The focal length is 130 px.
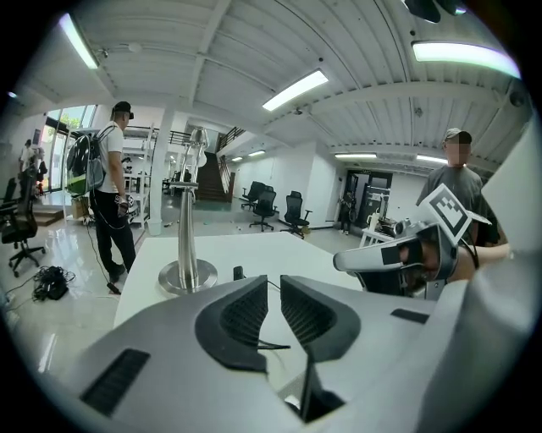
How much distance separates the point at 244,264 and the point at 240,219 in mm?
3395

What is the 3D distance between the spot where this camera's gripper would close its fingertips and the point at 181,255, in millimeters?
265

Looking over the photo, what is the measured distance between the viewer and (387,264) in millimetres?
106

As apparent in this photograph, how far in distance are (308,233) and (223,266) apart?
362.0 centimetres

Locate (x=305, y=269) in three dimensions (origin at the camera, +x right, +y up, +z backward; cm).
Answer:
(12.9, -21.3, -47.9)

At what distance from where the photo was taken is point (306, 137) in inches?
139.95

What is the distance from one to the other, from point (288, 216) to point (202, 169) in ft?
15.574

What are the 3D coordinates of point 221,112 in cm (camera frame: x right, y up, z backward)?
(-127.5, 257.0, -254.2)

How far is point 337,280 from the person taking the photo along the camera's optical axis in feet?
1.420

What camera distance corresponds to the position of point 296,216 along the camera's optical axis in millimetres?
3390

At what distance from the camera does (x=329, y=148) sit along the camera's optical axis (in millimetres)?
3886

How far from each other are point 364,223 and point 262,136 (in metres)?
5.450

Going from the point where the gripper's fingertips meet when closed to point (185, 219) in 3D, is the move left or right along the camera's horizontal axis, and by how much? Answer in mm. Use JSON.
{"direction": "left", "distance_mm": 195}

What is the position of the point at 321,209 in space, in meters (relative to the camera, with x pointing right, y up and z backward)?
(1.768, 0.245, -4.482)

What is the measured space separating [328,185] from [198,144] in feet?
15.733

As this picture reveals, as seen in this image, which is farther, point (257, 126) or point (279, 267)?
point (257, 126)

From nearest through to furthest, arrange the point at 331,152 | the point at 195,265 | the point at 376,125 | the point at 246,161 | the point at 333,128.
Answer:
1. the point at 195,265
2. the point at 376,125
3. the point at 333,128
4. the point at 331,152
5. the point at 246,161

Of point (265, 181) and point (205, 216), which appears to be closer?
point (205, 216)

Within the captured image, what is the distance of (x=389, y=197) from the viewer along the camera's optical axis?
403.7cm

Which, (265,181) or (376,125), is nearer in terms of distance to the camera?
(376,125)

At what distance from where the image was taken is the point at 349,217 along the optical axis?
4844mm

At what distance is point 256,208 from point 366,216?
4858 mm

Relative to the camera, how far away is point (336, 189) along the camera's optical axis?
491.4 centimetres

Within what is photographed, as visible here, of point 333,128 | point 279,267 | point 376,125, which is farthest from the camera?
point 333,128

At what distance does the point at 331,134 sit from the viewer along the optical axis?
301.0cm

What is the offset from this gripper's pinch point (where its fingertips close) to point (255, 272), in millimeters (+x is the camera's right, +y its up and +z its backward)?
(-66, -136, -293)

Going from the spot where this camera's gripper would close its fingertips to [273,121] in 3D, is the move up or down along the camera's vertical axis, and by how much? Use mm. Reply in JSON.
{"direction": "up", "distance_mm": 2572}
